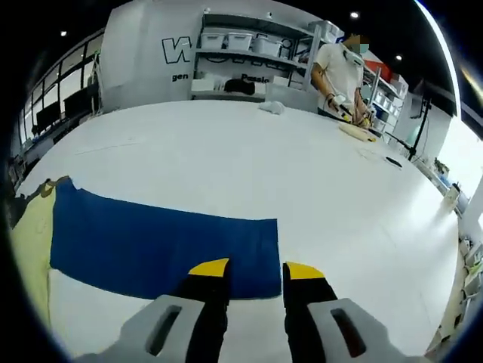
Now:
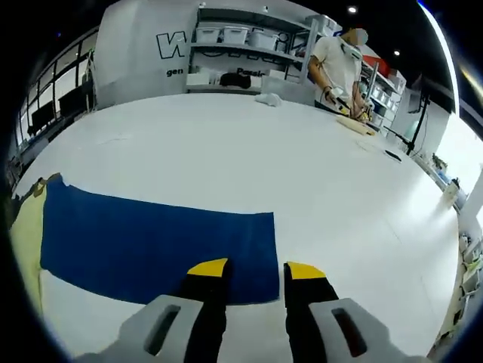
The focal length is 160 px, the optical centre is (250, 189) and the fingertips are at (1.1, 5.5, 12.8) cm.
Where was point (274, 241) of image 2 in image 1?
[276, 244]
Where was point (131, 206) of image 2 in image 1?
[140, 210]
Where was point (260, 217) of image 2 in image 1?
[264, 223]
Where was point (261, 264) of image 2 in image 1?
[264, 263]
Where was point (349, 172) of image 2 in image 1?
[348, 180]
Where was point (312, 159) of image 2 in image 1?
[314, 168]
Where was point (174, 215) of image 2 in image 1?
[181, 219]
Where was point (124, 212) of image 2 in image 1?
[133, 216]
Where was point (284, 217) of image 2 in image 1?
[285, 222]
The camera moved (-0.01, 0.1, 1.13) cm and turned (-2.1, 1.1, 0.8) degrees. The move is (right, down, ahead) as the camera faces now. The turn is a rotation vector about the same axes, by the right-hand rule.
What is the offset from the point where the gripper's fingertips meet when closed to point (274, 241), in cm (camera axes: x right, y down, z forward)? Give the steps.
In image 1: (276, 244)
Lens distortion: small
Without the rotation = (276, 244) rotated by (2.1, -1.1, -0.8) degrees = (273, 237)
Disparity in y = 237 - 241 = -4 px, too small to triangulate
Estimated depth: about 14.6 cm
Right of the camera: about 2.3 cm
Down from the camera: about 5.0 cm
Offset = (right, down, depth) - fingertips = (2.3, 5.0, 14.6) - (1.1, 5.5, 12.8) = (1.2, -0.5, 1.8) cm
Would closing now pinch that exact spot? no
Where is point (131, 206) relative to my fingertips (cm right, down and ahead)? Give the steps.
In image 1: (140, 210)
Lens distortion: too large to triangulate
Estimated depth: about 14.7 cm
Right of the camera: about -13.7 cm
Down from the camera: about 1.9 cm
Offset = (right, down, depth) - fingertips = (-13.7, 1.9, 14.7) - (1.1, 5.5, 12.8) = (-14.8, -3.6, 1.9) cm
Would closing now pinch that exact spot? no
